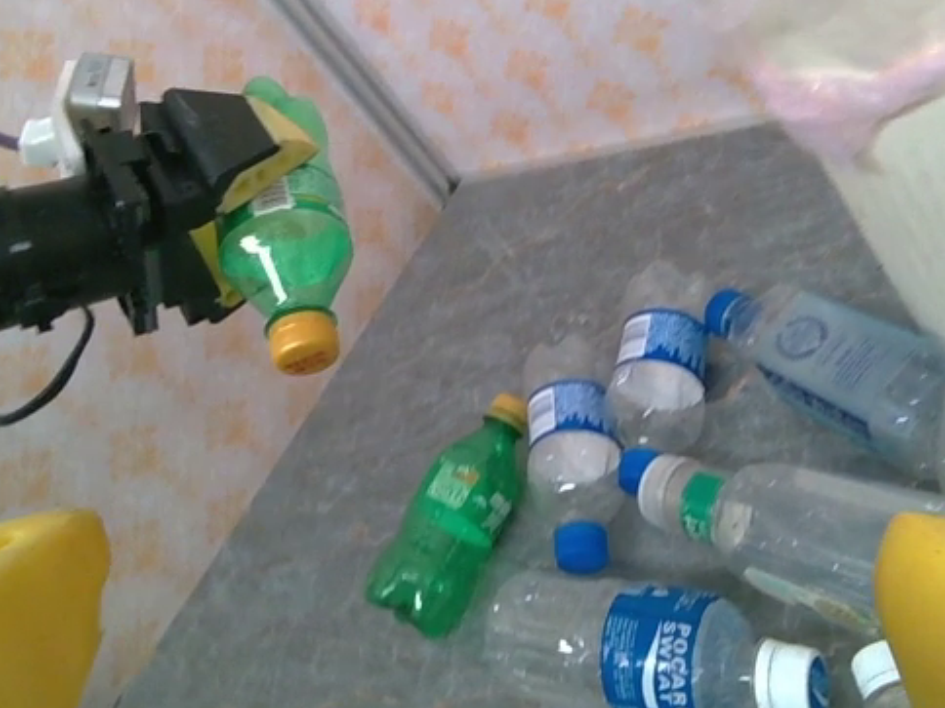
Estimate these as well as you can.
Working right-to-left across the frame, which of the green bottle at (426,576) and the white cap at (789,673) gets handled last, the white cap at (789,673) or the green bottle at (426,576)?
the green bottle
Suppose the right side of the image were blacked out. Would the white cap at (789,673) be hidden?
yes
If the green bottle at (426,576) is to end up where the white-labelled bottle at (655,391) is now, must it go left or right in the camera view?
right
After a quarter turn to the left, which edge would the white-labelled bottle at (655,391) be closer to, the top or bottom?
top
Would the white-labelled bottle at (655,391) have a smaller row number than the white cap at (789,673) in an image array where row 0 is the top?
yes
Suppose the white cap at (789,673) and the white-labelled bottle at (655,391) traded spots. Would the white cap at (789,673) then be nearer the camera than the white-labelled bottle at (655,391)?
no
